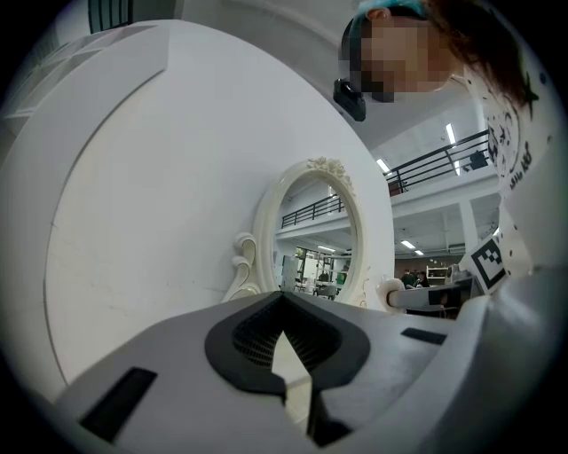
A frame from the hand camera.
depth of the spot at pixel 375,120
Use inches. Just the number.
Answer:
119.7
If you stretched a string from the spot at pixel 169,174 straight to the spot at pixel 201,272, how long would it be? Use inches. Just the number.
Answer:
11.7
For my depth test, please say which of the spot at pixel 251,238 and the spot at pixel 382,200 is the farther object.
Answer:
spot at pixel 382,200
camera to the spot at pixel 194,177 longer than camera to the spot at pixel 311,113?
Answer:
Nope
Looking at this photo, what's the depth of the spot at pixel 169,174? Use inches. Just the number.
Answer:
11.9
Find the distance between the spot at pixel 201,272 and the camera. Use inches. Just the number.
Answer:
12.5
